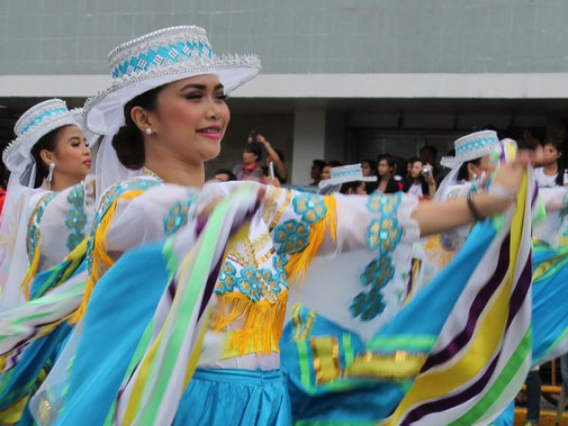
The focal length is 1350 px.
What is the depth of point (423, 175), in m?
11.453
